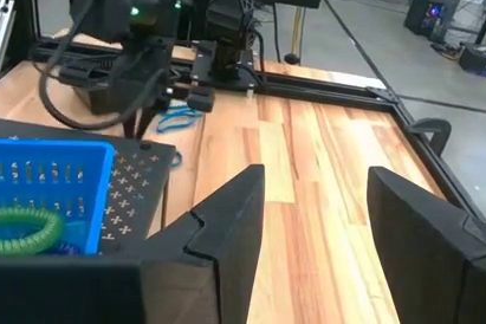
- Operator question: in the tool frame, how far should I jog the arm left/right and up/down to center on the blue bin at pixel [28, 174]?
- left 169 millimetres, down 61 millimetres
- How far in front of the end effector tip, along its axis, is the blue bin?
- 110 millimetres
